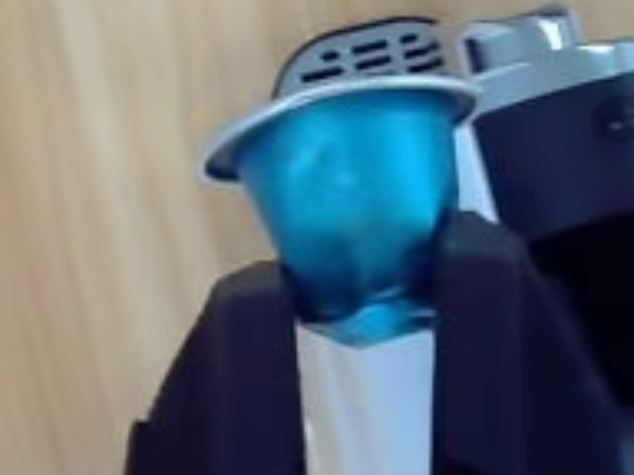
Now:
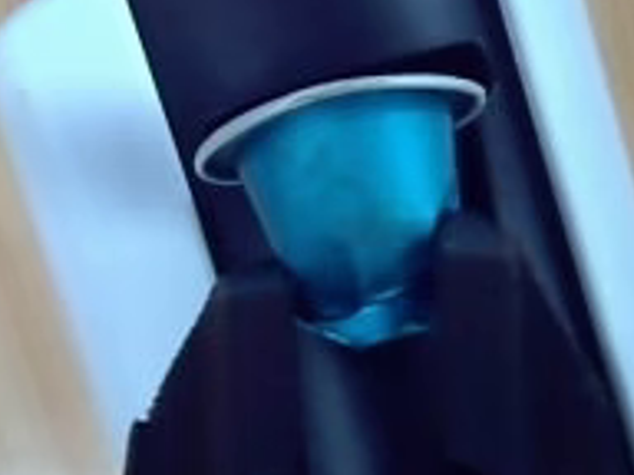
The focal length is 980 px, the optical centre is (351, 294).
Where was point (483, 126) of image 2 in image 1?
out of view
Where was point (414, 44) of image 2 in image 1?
out of view
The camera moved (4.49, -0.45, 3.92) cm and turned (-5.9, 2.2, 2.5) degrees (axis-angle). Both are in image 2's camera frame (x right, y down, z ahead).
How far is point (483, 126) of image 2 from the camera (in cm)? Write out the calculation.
In image 1: out of view, so can't triangulate
Estimated depth ≈ 14.0 cm
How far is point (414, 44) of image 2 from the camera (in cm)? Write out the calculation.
In image 1: out of view, so can't triangulate
Estimated depth ≈ 13.4 cm
